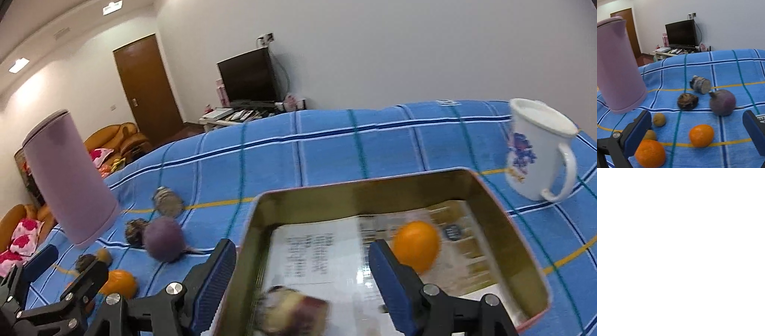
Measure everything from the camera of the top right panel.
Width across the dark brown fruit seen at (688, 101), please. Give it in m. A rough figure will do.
It measures about 0.04 meters.
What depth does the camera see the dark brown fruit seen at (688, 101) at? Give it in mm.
It's roughly 219 millimeters from the lens.
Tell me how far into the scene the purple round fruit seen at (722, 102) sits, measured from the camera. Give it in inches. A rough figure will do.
It's roughly 7 inches from the lens.
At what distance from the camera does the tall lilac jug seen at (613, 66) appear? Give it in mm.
About 193 millimeters from the camera.
